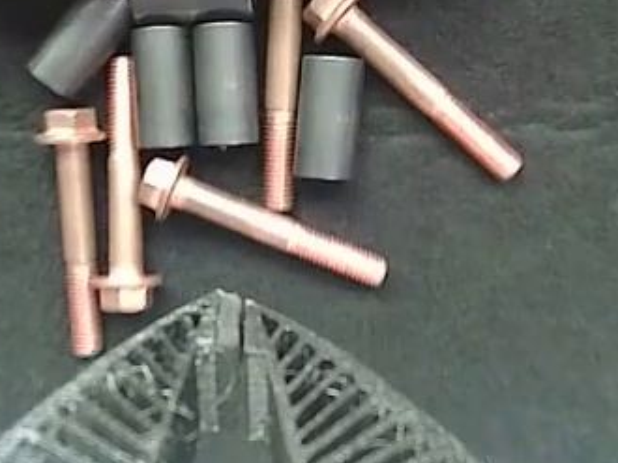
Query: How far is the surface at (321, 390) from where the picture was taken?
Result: Around 4.4 in
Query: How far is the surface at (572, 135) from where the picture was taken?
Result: Around 9.7 in
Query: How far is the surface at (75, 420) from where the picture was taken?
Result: Around 4.1 in
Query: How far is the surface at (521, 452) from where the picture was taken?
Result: Around 10.1 in
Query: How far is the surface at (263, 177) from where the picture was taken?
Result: Around 9.9 in
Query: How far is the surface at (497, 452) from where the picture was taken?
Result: Around 10.1 in
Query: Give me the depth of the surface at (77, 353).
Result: Around 10.2 in
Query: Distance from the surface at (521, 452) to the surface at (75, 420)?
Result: Around 7.2 in
